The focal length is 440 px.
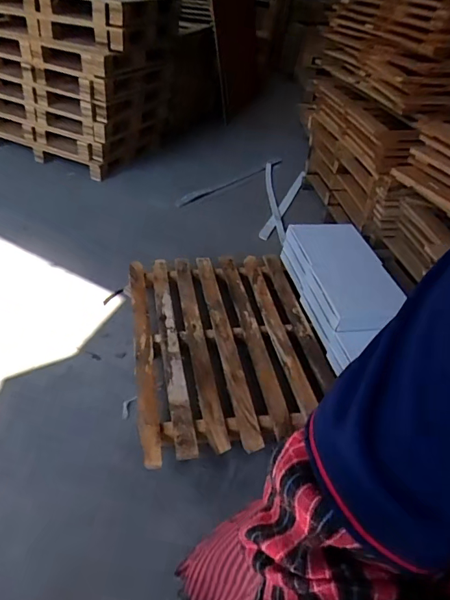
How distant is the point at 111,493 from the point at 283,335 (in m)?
0.795

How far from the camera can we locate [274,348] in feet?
5.156

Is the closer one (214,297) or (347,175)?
(214,297)

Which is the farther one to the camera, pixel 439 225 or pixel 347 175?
pixel 347 175

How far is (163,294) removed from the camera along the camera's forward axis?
5.964 feet

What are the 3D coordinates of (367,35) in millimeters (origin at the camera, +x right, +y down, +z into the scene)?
(700, -1295, 2120)

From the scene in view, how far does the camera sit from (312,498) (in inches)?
8.06

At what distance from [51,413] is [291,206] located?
184.3cm

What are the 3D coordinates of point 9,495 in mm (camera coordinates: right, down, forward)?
(-607, 550, 1238)

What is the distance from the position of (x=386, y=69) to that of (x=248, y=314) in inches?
48.70

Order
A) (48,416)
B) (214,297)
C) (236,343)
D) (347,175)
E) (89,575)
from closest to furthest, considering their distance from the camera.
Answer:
(89,575) → (48,416) → (236,343) → (214,297) → (347,175)

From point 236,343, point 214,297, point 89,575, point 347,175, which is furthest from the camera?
point 347,175

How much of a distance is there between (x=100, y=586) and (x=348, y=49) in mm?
2554

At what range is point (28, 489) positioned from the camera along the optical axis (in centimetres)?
125.5

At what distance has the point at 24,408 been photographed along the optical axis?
55.43 inches

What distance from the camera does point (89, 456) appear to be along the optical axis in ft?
4.425

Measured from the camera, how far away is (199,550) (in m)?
0.675

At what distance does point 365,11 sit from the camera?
2.216 meters

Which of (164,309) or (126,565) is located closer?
(126,565)

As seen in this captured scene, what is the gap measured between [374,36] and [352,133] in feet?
1.457

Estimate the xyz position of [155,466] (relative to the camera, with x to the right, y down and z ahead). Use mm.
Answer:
(-192, 458, 1213)

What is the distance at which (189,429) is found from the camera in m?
1.296

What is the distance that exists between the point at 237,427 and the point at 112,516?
17.10 inches
